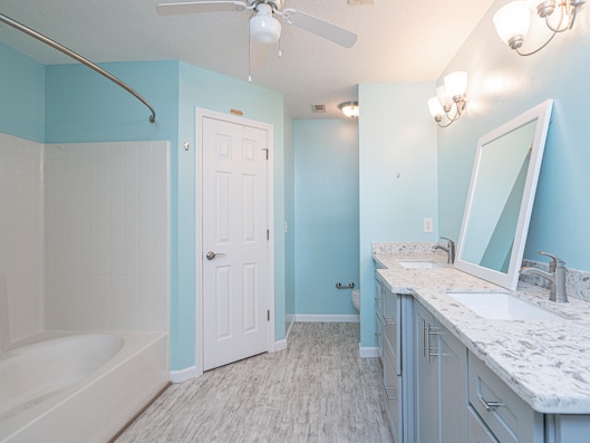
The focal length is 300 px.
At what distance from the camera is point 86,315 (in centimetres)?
245

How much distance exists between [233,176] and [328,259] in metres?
1.63

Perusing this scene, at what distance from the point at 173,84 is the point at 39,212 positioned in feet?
4.74

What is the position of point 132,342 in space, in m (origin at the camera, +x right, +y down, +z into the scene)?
(-1.13, 0.85, 2.19)

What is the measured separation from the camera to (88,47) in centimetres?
227

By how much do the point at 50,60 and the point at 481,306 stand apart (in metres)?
3.37

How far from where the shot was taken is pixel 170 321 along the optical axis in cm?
236

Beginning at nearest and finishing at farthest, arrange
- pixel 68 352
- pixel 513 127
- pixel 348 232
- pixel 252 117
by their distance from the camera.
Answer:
pixel 513 127, pixel 68 352, pixel 252 117, pixel 348 232

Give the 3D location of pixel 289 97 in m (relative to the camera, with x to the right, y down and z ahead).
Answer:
(-0.04, -1.25, 3.02)

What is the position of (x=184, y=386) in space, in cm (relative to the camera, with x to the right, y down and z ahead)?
(-80, 121, 226)

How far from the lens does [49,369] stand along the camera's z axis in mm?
2131

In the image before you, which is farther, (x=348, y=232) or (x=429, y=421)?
(x=348, y=232)

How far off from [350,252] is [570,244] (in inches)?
102

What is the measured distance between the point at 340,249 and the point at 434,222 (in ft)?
4.28

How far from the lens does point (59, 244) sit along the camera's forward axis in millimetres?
2488

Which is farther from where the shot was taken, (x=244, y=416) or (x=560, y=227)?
(x=244, y=416)

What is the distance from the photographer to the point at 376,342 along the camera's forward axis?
2.55 metres

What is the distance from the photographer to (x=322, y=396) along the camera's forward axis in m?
2.03

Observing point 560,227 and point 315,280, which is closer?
point 560,227

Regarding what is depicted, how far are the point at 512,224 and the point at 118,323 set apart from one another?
271 centimetres

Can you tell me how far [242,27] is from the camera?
1956 millimetres

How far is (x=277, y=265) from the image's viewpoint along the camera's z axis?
9.50 ft

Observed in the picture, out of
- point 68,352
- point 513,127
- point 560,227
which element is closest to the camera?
point 560,227
